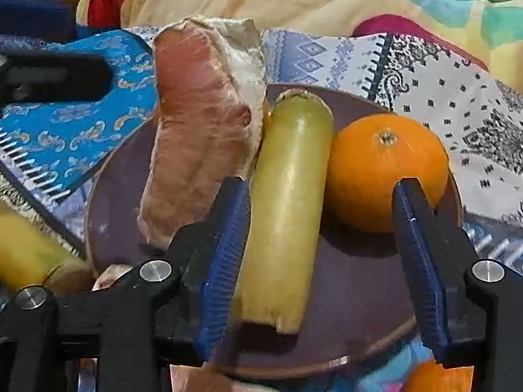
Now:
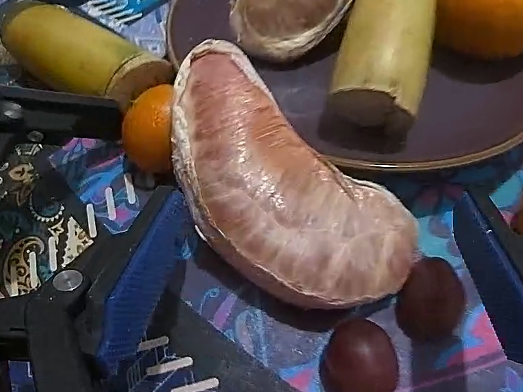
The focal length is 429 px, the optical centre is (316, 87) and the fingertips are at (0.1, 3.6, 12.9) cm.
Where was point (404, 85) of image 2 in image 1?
[284, 312]
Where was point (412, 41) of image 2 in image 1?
[291, 260]
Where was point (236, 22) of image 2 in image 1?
[143, 227]
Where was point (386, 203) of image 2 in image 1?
out of view
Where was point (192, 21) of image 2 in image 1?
[106, 218]
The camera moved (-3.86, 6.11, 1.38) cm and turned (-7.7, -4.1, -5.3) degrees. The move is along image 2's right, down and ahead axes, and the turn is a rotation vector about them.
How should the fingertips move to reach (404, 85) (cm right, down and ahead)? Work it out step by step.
In image 1: (284, 312)
Lens distortion: too large to triangulate
Depth: about 13.8 cm
Right of the camera = (x - centre x) * depth / focal length = (404 - 316) * 13.8 / 429 = 2.8 cm
Down from the camera = (y - centre y) * depth / focal length = (85 - 87) * 13.8 / 429 = -0.1 cm
Offset = (right, down, depth) - fingertips = (2.8, -0.1, 13.8) - (0.1, 3.6, 12.9) = (2.7, -3.7, 0.9) cm
Between the fingers? no
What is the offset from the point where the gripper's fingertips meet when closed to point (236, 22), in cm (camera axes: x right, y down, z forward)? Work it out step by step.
In image 1: (143, 227)
Lens distortion: too large to triangulate
Depth: about 18.2 cm
Right of the camera = (x - centre x) * depth / focal length = (236 - 316) * 18.2 / 429 = -3.4 cm
Down from the camera = (y - centre y) * depth / focal length = (22 - 87) * 18.2 / 429 = -2.8 cm
Offset = (right, down, depth) - fingertips = (-3.4, -2.8, 18.2) - (0.1, 3.6, 12.9) = (-3.5, -6.4, 5.3) cm
Between the fingers? no
